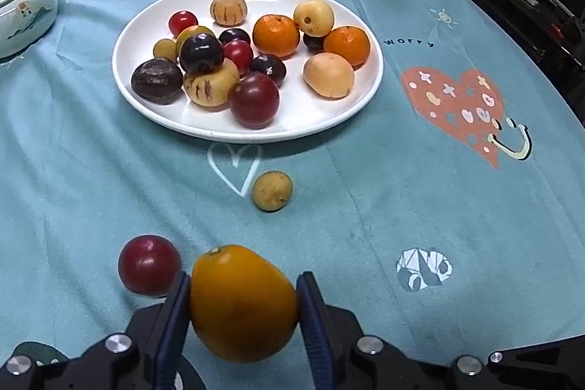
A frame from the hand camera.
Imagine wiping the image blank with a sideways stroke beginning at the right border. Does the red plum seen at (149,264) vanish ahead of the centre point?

no

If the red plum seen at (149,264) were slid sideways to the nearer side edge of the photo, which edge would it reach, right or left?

left

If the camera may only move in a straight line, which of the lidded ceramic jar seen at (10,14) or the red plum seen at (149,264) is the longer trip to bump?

the lidded ceramic jar

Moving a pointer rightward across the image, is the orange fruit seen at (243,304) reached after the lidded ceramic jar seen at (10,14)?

yes

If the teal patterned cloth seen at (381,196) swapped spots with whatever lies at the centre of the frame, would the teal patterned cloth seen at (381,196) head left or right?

left

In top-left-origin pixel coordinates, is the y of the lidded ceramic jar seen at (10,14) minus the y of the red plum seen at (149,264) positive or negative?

negative

